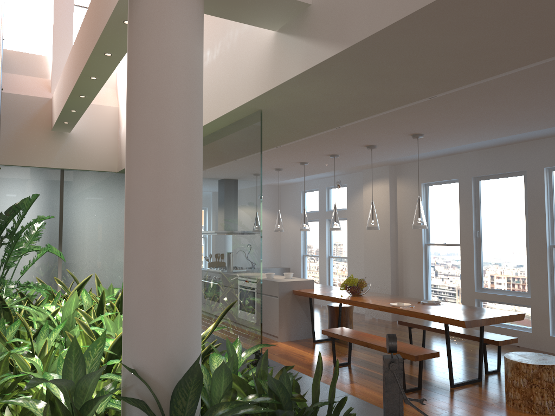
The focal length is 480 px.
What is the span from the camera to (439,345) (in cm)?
644

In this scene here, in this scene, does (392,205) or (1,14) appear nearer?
(1,14)

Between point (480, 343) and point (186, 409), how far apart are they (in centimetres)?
393

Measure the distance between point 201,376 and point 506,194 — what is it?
19.9 ft

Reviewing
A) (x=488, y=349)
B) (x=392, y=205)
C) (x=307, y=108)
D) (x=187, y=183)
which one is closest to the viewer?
(x=187, y=183)

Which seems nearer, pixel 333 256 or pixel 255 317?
pixel 255 317

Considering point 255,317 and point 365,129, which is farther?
point 365,129

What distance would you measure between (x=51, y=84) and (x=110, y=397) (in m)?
4.73

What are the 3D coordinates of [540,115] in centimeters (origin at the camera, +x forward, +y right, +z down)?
(425, 233, -82)

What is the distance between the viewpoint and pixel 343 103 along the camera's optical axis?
2944 millimetres

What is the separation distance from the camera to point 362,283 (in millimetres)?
6171

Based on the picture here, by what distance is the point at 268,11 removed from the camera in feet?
7.87

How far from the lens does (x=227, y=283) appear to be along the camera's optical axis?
135 inches

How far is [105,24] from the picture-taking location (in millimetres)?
2853

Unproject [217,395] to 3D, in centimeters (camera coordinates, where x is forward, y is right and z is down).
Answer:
(222, -28, 86)

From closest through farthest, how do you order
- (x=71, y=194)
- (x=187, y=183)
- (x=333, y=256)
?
(x=187, y=183)
(x=71, y=194)
(x=333, y=256)

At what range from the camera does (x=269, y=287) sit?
691cm

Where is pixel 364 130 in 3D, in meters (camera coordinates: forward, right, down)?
(4.86, 0.88, -0.78)

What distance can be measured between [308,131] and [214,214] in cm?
97

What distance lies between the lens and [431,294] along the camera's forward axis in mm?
7771

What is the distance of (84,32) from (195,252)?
2400mm

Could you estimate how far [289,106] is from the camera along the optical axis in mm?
3013

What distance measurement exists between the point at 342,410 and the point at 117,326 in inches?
66.5
